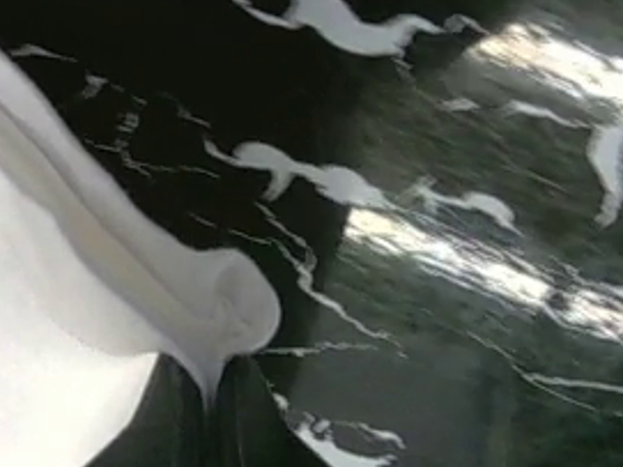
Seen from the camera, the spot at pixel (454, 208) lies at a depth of 7 inches.
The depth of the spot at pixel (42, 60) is 7 inches.
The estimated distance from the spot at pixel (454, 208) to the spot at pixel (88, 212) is 3 inches.
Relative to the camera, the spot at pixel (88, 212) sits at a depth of 7 inches.
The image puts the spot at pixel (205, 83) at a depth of 6 inches.
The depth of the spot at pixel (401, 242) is 7 inches.
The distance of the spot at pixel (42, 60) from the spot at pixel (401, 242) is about 3 inches.
